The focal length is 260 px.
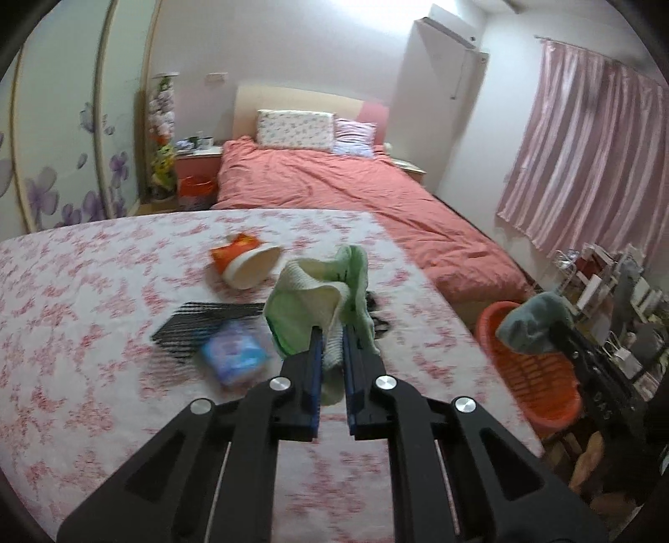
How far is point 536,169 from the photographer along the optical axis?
68.51 inches

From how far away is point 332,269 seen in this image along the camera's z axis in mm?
144

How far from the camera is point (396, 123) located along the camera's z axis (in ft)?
7.628

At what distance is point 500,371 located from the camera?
47.7 centimetres

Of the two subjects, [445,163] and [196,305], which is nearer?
[196,305]

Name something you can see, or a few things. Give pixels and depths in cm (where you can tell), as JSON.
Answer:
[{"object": "black mesh mat", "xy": [205, 322]}, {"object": "blue packet", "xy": [234, 355], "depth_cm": 21.7}, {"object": "floral table", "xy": [84, 318]}, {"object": "basket", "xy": [535, 384], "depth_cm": 39.0}]

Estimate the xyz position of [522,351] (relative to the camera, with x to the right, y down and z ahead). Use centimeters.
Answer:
(14.7, 6.1, 15.6)

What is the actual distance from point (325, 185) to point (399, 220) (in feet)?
1.539

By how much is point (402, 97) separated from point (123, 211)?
2737 mm

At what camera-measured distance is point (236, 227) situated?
0.425 m

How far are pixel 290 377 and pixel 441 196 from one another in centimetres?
340.9

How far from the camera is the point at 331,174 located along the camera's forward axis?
62.89 inches

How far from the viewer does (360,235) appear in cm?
48.4

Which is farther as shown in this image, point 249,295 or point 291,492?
point 249,295

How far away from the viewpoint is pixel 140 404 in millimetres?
165

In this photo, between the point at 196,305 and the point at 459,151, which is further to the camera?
the point at 459,151

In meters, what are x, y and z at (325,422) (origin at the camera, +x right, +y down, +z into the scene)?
(-0.008, 0.135, 0.206)

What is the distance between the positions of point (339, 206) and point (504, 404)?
3.598ft
